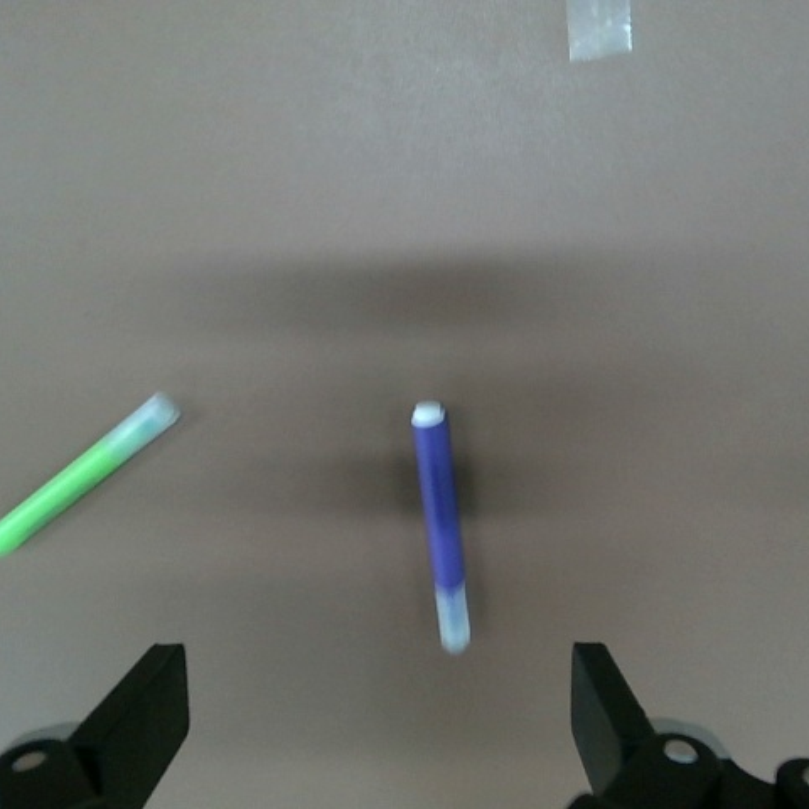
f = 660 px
<question>Cropping away the half of the image without the green pen near column 155, row 417, which half would be kept, left or right?</question>
<answer>Left</answer>
<question>To centre the green pen near column 155, row 417 in a zoomed-in view, which direction should the image itself be dragged, right or left?</question>
<answer>Right</answer>
